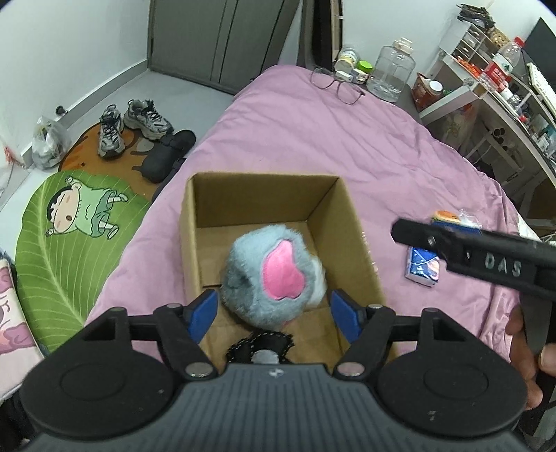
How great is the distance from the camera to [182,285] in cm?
25.1

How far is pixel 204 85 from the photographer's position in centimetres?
122.5

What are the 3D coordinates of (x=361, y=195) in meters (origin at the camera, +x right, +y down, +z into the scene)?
(0.138, -0.058, 0.395)

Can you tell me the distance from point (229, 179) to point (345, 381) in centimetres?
20.4

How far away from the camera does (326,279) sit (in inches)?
11.60

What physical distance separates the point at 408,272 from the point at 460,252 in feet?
0.799

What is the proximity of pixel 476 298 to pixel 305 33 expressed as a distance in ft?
2.487

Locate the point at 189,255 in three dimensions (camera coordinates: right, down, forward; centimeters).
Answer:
(-6.7, 1.8, 19.6)

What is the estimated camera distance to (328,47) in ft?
2.093

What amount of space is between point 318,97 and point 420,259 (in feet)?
1.275

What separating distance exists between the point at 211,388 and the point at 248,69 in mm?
1359

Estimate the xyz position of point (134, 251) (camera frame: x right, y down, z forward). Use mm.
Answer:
(-155, 22, 256)

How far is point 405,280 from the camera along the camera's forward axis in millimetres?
335

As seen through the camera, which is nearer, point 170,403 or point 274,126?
point 170,403

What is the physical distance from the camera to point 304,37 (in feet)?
1.890

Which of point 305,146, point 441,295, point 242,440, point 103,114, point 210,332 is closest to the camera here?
point 242,440

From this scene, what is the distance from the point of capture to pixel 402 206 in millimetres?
413

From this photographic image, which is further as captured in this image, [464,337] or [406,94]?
[406,94]

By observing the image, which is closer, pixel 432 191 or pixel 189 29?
pixel 432 191

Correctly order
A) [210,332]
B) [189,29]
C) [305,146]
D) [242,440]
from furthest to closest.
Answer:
[189,29]
[305,146]
[210,332]
[242,440]

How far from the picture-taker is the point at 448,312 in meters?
0.318

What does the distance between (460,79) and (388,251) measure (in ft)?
2.198

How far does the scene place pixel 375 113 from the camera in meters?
0.547
